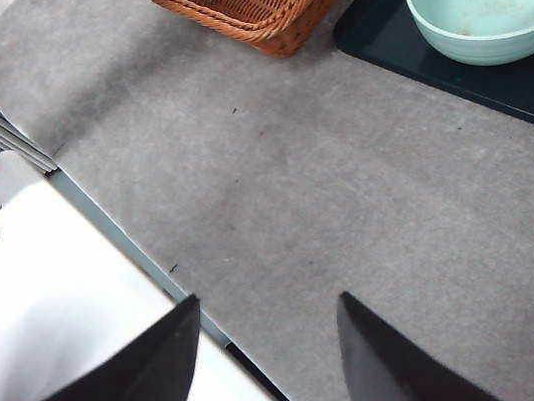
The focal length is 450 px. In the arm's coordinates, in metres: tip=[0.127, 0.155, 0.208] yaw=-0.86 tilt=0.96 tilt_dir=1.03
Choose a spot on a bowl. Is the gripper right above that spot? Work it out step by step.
Bowl: at (487, 14)
Spot straight below the gripper: (391, 392)
Error right in the image ≈ 0.113 m
Error up in the image ≈ 0.274 m
Image right, in the arm's axes = (cos(yaw), sin(yaw)) = (cos(-0.86), sin(-0.86)) = (0.652, -0.758)
Image up, in the arm's axes = (-sin(yaw), cos(yaw)) = (0.758, 0.652)
Move = error right × image right + error up × image up = 0.113 × (0.652, -0.758) + 0.274 × (0.758, 0.652) = (0.281, 0.093) m
Target = tip + move = (0.127, 0.155) + (0.281, 0.093) = (0.408, 0.248) m
Length of the move = √(0.281² + 0.093²) = 0.296 m
Lined up (within 0.02 m)? 0.296 ≥ 0.02, so no
